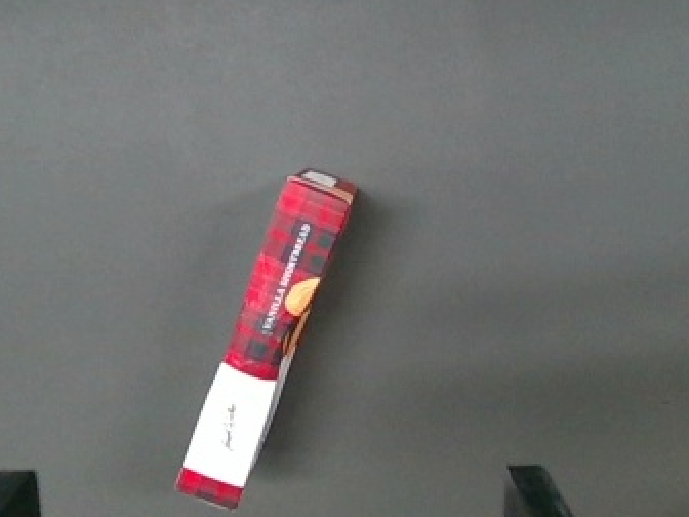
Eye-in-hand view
> What's the z-distance of the spot at pixel 349,409 from the camera (cm)? Roughly is fine. Just the number.
59
> Checking: how far is the spot at pixel 130,91 from the spot at pixel 413,366 (cm)? Roughly is fine. Just the number.
28
> Kindly provide the distance between the spot at pixel 349,409 and the spot at pixel 322,403. Answer in cm. Roughly is fine. Just the number.
2
> The spot at pixel 83,265 — depth (cm)? Roughly is fine. Just the number.
57
> dist the spot at pixel 83,265 to the spot at pixel 158,19 (cm)? Roughly is fine. Just the number.
18
> Estimate how far from the lens the spot at pixel 158,19 is. Answer in cm. Roughly is fine. Just the number.
55
> I'd like the distance from the camera to the spot at pixel 130,91. Answer in cm. Roughly is fine. Just the number.
55
> what is distance of the spot at pixel 413,366 to the camera
Answer in cm. Roughly is fine. Just the number.
58
